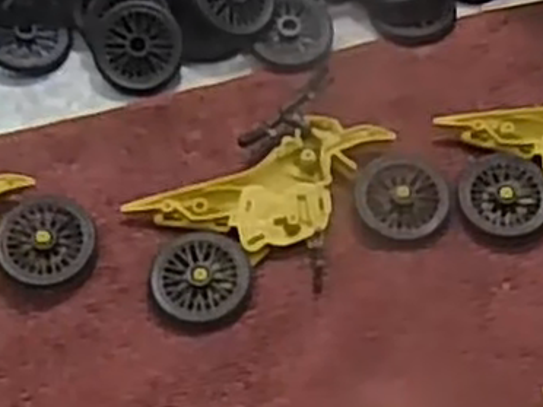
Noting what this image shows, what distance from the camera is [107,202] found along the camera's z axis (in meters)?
0.416

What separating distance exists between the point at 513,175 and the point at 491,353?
0.252ft

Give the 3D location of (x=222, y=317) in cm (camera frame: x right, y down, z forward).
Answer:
(-1.8, 4.2, 39.0)

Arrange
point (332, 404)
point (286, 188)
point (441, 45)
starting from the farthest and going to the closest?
1. point (441, 45)
2. point (286, 188)
3. point (332, 404)

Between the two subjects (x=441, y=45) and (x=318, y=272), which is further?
(x=441, y=45)

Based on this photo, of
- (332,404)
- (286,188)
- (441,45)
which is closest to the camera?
(332,404)

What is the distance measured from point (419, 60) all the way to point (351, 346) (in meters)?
0.141

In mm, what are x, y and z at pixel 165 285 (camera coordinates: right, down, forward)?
(-39, 30, 394)

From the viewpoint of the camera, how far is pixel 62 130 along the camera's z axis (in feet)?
1.454

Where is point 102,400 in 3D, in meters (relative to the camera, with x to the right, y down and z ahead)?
(-0.060, 0.070, 0.374)

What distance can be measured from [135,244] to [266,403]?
8.1 centimetres

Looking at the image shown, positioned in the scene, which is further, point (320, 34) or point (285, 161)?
point (320, 34)

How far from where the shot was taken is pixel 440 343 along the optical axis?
38.5 centimetres

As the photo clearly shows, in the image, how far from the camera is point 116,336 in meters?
0.388

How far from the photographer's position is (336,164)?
42.0cm

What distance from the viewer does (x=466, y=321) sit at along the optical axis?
390mm

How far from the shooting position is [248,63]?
466 mm

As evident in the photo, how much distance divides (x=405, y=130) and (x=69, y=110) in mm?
142

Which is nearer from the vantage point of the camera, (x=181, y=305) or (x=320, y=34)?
(x=181, y=305)

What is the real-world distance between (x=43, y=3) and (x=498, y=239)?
22.2 cm

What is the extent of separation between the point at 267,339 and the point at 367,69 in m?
0.135

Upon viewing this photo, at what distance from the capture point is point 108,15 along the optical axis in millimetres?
456

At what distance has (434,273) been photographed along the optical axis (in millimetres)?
401
